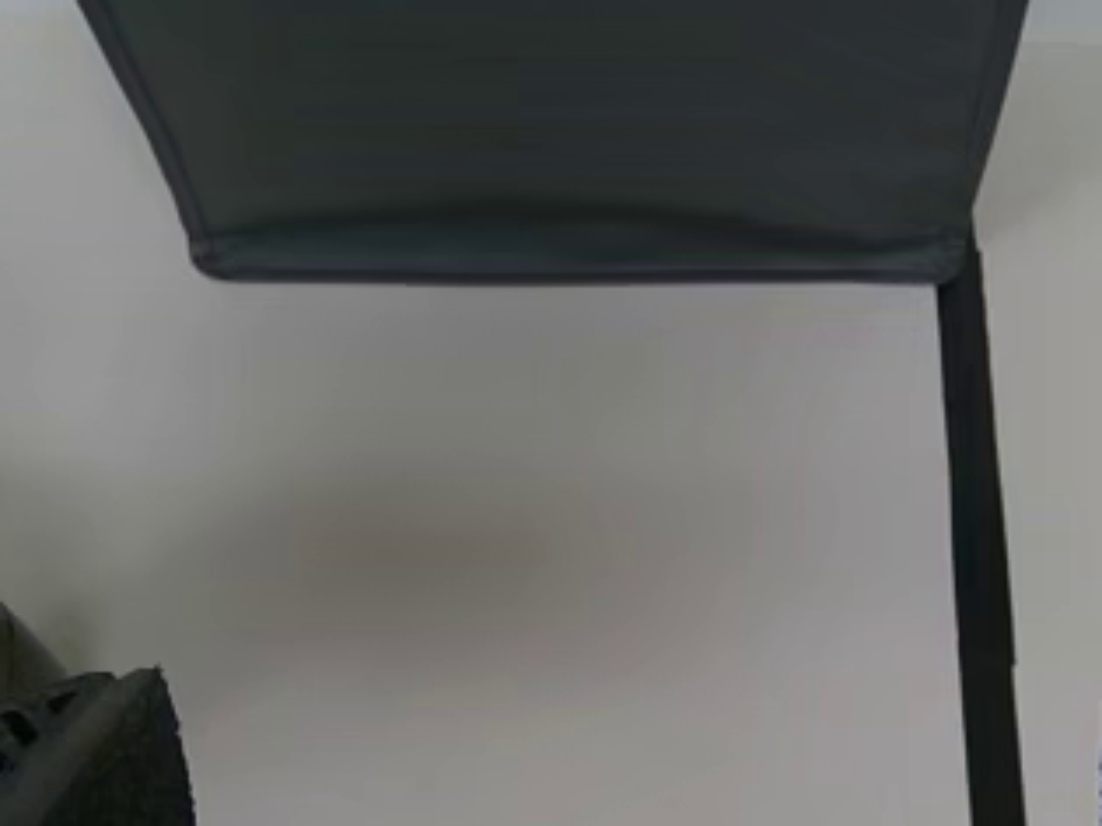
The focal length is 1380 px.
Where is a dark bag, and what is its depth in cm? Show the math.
Pixel: (435, 29)
Endpoints: (96, 28), (1016, 28)
Size in the image = 1016 - 96 = 920 px
Actual size ≈ 28.8 cm
Depth = focal length · actual size / size in the image = 1380 · 28.8 / 920 = 43.2 cm
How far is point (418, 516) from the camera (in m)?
0.486
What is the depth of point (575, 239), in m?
0.511
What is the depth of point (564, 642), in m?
0.468
